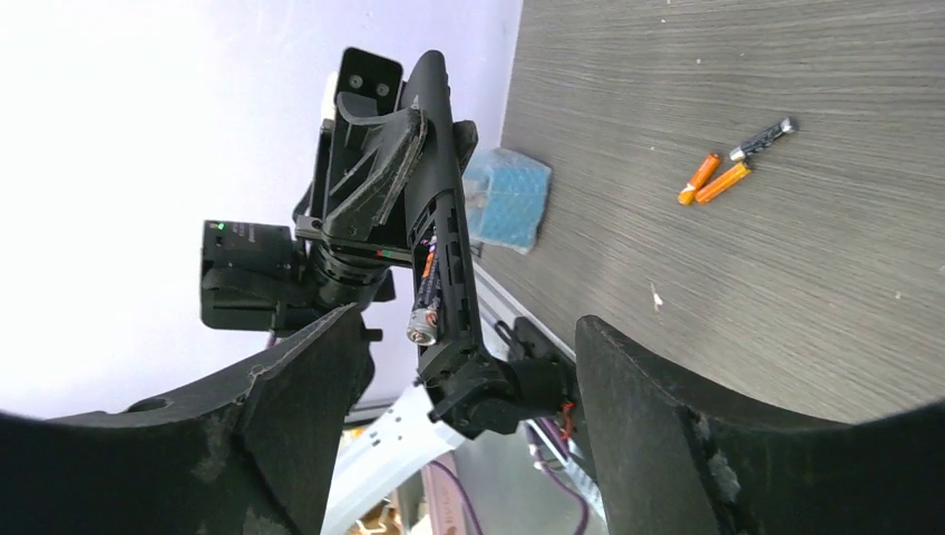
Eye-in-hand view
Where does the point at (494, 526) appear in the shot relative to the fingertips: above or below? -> Below
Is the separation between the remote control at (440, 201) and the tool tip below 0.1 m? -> Yes
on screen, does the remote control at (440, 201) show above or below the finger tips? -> Above
